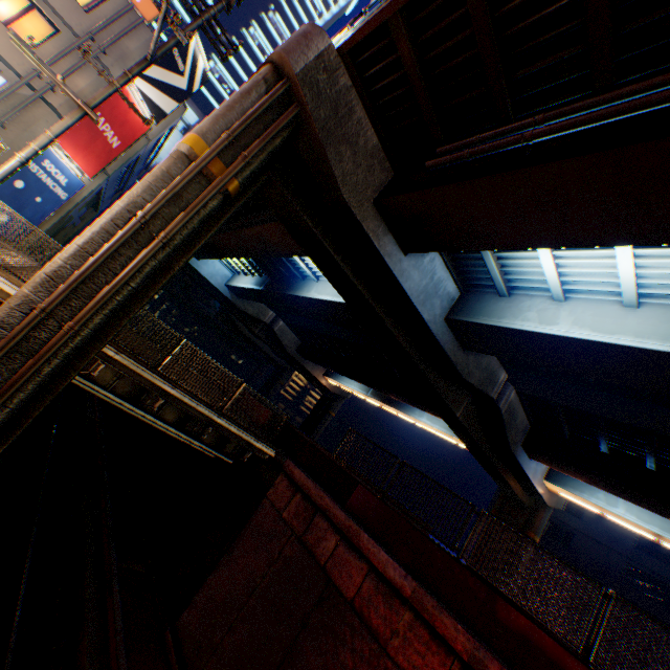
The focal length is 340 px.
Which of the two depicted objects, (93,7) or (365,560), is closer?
(365,560)

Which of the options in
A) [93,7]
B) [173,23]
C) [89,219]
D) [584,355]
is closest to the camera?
[173,23]

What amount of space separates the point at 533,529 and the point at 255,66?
196ft

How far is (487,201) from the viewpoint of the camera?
7648 mm

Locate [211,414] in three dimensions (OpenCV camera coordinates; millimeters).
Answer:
(-4025, 2586, 10961)

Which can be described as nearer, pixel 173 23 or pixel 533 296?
pixel 173 23

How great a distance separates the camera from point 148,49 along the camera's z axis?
1602 cm

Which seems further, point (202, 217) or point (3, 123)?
point (3, 123)

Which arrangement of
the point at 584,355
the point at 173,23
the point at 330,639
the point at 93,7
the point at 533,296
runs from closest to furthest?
the point at 173,23 → the point at 330,639 → the point at 584,355 → the point at 533,296 → the point at 93,7

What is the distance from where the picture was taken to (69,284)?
640 centimetres

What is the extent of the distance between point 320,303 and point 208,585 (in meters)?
14.3

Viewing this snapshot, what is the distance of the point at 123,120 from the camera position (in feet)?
55.2

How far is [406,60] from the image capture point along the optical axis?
25.1 ft

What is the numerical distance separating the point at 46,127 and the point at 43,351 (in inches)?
555

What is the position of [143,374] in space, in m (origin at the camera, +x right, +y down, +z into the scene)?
(-5.47, 1.12, 9.59)

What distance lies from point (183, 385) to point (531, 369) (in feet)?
47.7

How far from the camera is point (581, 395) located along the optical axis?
15641 millimetres

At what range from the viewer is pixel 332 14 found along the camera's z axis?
164 feet

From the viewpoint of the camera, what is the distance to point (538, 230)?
7.46 metres

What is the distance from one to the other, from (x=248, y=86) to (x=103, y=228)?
4.78 metres

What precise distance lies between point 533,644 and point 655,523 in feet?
60.7

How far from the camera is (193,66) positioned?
18.2 metres

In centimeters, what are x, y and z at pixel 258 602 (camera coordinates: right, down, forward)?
(-219, 760, 952)
